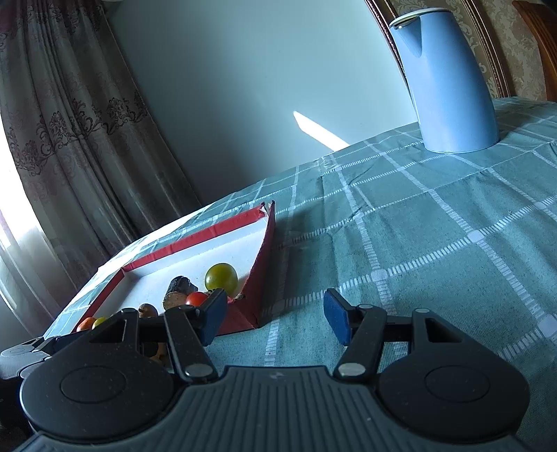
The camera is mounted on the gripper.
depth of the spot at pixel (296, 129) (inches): 42.0
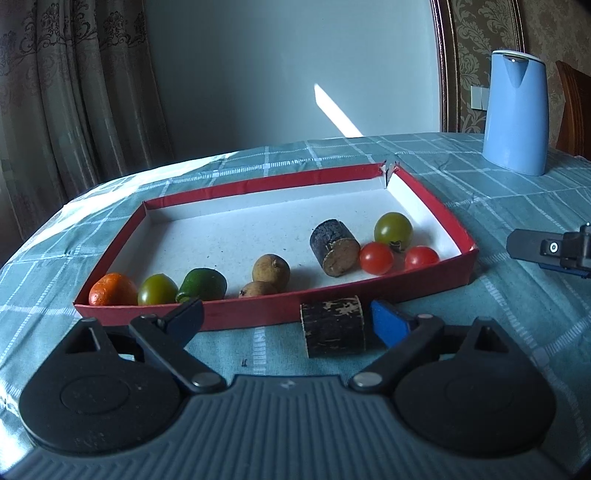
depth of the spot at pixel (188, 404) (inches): 2.0
